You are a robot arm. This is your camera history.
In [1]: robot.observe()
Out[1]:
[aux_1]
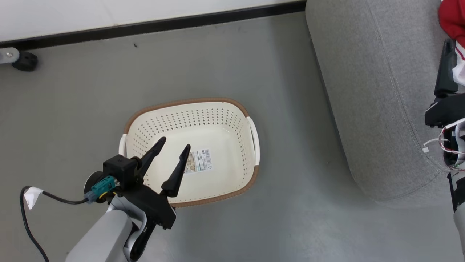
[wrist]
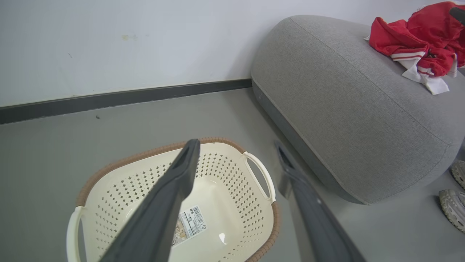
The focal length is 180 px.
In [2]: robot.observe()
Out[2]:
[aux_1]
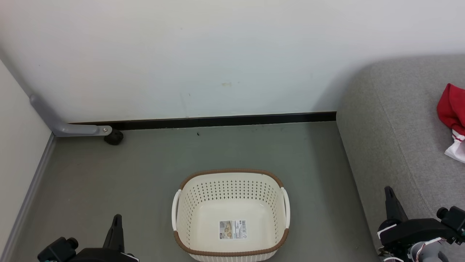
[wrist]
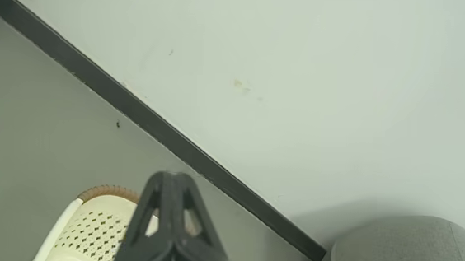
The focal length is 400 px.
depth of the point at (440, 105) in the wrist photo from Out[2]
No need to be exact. 27 inches
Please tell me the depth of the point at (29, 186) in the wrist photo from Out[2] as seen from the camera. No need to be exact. 21 inches
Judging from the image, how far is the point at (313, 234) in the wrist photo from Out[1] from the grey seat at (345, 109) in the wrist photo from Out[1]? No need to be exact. 16 inches
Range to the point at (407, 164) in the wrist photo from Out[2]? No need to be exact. 30 inches
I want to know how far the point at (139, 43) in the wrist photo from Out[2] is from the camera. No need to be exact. 27 inches
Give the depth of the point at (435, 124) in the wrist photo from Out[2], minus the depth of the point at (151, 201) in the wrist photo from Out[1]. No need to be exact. 25 inches
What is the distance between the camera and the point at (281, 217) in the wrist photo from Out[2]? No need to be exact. 34 inches
